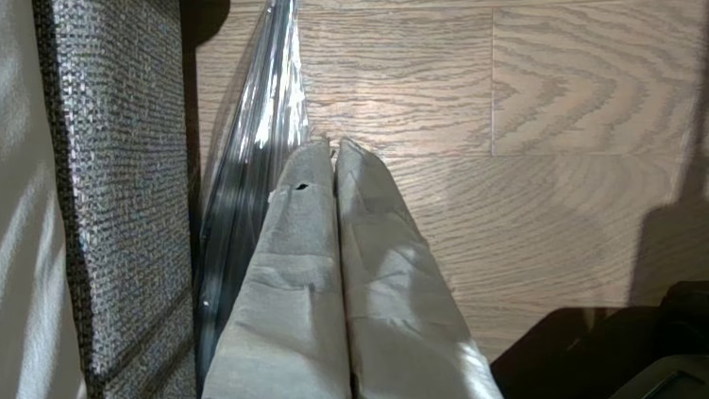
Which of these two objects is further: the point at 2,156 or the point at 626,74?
the point at 626,74

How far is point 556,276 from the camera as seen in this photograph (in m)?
0.59

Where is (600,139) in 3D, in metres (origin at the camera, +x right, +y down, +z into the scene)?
(0.213, -0.053, 0.577)

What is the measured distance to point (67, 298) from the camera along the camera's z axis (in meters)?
0.22

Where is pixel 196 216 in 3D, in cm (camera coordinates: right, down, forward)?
(-14.1, 1.5, 53.0)

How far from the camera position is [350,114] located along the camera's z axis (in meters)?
0.56

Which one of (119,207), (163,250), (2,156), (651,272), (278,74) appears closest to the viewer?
(2,156)

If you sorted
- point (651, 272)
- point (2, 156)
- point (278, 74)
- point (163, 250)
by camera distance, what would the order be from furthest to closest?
point (651, 272)
point (278, 74)
point (163, 250)
point (2, 156)

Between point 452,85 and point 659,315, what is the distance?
28.0cm

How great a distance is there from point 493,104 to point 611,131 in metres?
0.11

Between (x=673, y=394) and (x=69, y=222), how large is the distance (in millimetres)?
342

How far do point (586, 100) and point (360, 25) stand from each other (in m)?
0.21

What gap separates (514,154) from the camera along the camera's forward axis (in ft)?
1.88

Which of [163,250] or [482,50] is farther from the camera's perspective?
[482,50]

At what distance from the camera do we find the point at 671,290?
1.950 ft

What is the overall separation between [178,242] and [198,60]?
214 millimetres

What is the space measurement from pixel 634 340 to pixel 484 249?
0.529 feet

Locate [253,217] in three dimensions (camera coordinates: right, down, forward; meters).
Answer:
(-0.089, 0.016, 0.519)

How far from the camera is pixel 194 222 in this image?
0.53 metres

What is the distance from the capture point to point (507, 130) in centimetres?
56.9

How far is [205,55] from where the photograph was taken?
21.18 inches

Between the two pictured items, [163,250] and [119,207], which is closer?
[119,207]

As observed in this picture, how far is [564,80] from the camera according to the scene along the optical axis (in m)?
0.57
